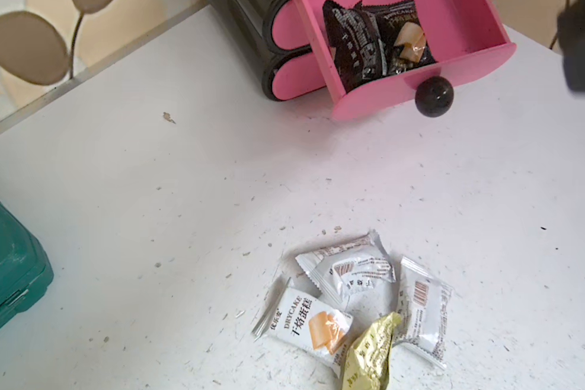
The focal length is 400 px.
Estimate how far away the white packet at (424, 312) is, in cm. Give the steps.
Real size ≈ 4.0 cm
Edge pixels: (397, 310), (446, 314)
Size in the image = √((446 - 397)² + (314 - 310)²) = 49 px
Distance from the camera = focal length · real size / size in the image = 400 · 4.0 / 49 = 32.7 cm
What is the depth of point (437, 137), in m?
0.457
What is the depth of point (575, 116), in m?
0.490
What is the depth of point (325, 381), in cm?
32.3
